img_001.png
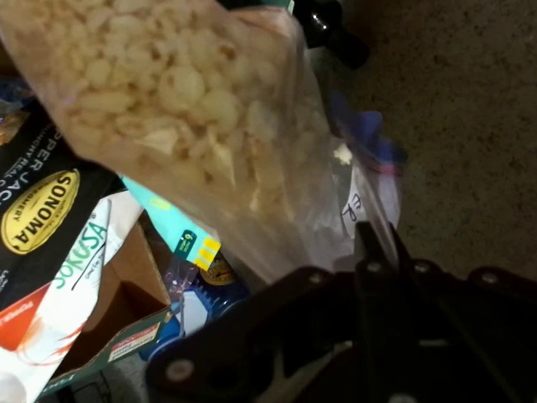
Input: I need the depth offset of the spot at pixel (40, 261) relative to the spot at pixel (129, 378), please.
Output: About -62.6 centimeters.
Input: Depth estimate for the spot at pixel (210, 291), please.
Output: About 86.6 centimeters.
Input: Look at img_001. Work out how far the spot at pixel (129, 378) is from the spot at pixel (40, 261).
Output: About 74.5 centimeters.
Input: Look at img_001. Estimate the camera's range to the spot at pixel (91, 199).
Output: About 46.7 centimeters.
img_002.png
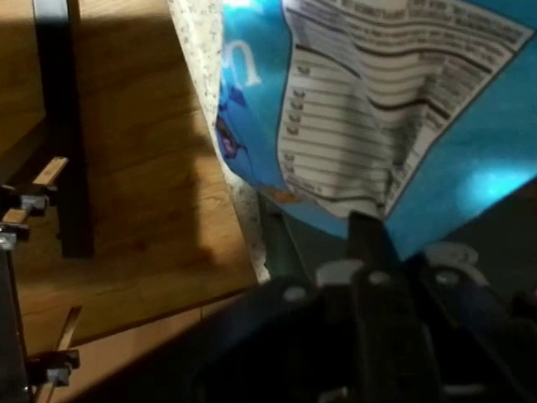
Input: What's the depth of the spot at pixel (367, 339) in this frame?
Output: About 10.0 centimeters.
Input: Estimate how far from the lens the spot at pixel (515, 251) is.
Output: About 32.5 centimeters.
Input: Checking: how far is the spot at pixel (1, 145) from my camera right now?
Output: About 137.2 centimeters.
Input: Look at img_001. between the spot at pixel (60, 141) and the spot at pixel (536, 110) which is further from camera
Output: The spot at pixel (60, 141).
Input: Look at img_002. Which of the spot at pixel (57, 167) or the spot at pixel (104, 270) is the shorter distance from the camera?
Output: The spot at pixel (57, 167).
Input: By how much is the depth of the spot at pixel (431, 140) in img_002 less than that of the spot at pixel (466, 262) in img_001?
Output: 35.7 centimeters.
